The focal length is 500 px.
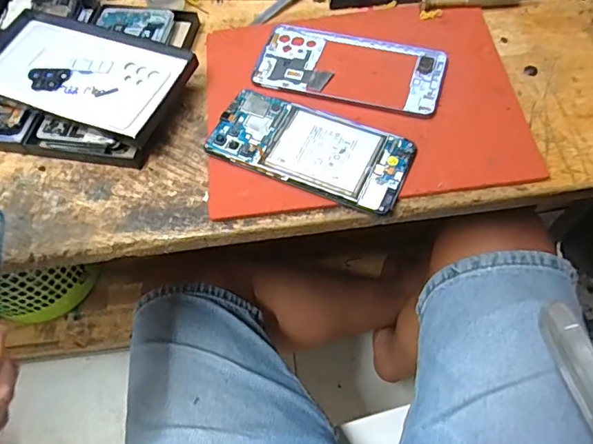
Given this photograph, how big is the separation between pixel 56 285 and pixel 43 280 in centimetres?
3.8

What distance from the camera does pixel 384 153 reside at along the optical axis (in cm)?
38.1

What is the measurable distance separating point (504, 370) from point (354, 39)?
0.307 m

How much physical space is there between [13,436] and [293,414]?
0.768 meters

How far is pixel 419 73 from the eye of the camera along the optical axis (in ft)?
1.376

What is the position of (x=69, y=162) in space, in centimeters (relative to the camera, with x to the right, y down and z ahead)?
(-18.8, -4.9, 41.5)

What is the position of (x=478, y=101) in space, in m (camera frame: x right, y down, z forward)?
(0.146, -0.097, 0.402)

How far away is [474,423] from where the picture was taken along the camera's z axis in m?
0.397

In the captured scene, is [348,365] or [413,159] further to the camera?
[348,365]

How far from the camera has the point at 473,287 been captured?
1.427 ft

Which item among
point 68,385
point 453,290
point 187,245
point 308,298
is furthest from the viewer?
point 68,385

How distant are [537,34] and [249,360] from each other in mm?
421

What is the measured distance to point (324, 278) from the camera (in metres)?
0.771

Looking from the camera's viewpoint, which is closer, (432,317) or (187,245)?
(187,245)

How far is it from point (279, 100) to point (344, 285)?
16.93 inches

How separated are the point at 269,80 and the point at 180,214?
5.55 inches

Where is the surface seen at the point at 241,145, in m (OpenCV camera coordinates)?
(-0.043, -0.060, 0.394)

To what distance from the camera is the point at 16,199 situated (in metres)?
0.402

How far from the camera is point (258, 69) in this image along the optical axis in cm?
43.6

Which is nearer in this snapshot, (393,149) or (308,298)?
(393,149)

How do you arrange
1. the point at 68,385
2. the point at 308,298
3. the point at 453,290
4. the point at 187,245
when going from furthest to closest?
the point at 68,385
the point at 308,298
the point at 453,290
the point at 187,245

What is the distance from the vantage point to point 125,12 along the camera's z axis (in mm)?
476

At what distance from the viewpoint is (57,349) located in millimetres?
923
